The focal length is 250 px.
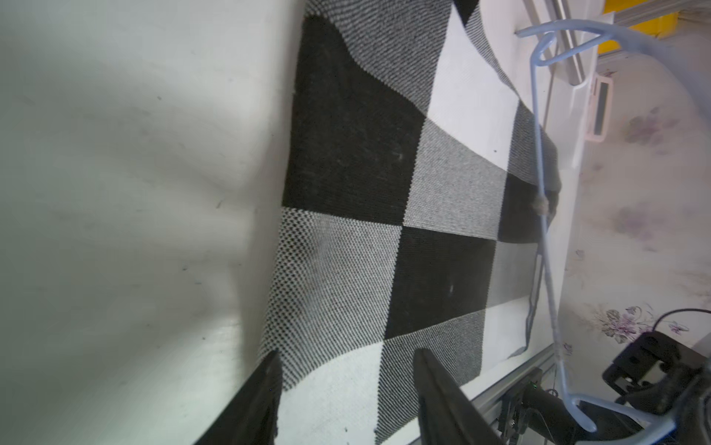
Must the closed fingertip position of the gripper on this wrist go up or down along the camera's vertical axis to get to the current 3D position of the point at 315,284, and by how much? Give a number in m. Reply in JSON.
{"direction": "up", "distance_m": 0.019}

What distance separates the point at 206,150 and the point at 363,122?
0.246ft

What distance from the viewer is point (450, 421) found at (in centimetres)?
6.5

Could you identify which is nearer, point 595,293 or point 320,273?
point 320,273

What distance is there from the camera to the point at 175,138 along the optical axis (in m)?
0.09

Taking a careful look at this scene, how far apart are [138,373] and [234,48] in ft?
0.40

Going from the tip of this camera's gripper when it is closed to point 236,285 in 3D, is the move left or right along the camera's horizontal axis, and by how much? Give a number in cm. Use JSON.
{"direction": "left", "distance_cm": 5.1}

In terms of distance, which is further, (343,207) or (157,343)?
(343,207)

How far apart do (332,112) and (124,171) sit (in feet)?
0.27

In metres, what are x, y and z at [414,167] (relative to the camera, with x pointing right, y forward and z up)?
(0.043, 0.170, 0.034)

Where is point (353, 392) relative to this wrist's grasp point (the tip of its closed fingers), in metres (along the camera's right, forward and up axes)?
(0.002, 0.067, -0.055)

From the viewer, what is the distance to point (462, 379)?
0.26m

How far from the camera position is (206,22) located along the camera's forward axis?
0.09 m

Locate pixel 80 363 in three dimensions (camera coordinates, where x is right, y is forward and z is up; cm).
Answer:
(-9.0, 8.2, -4.5)

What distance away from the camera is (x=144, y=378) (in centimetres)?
9.3

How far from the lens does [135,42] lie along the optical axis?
8.2cm

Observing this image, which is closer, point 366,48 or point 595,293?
point 366,48

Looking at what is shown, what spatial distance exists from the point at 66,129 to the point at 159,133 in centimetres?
2.2

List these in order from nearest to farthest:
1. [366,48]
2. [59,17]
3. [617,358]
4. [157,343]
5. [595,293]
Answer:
[59,17] < [157,343] < [366,48] < [617,358] < [595,293]

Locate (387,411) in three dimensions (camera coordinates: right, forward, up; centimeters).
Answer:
(2.6, 18.4, -13.3)

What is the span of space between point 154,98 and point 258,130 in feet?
0.12

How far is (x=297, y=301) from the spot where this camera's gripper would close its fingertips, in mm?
41

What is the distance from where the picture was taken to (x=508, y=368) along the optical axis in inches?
15.26

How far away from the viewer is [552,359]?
610mm

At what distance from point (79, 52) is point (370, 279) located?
5.94 inches

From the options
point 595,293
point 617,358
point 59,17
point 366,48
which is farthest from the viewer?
point 595,293

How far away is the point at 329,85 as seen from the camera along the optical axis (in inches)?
4.52
